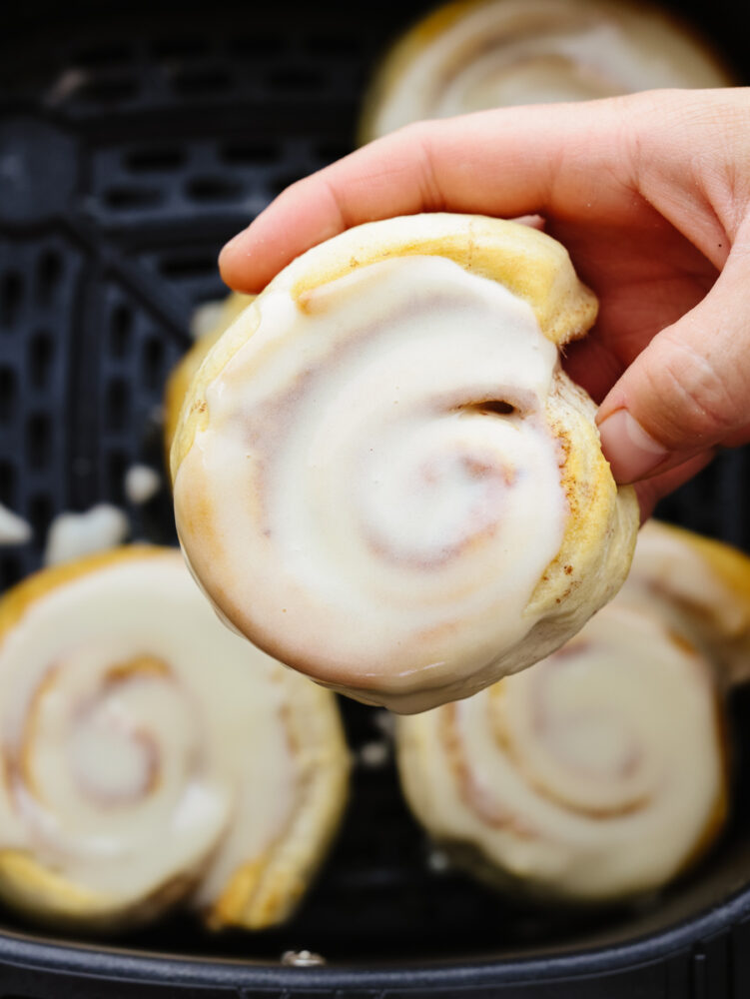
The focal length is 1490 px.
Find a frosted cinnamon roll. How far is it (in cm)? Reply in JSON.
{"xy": [403, 463], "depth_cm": 24.0}
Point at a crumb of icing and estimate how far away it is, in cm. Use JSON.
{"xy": [85, 533], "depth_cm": 36.1}
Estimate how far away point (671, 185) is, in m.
0.259
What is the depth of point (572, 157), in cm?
26.9
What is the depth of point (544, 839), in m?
0.315
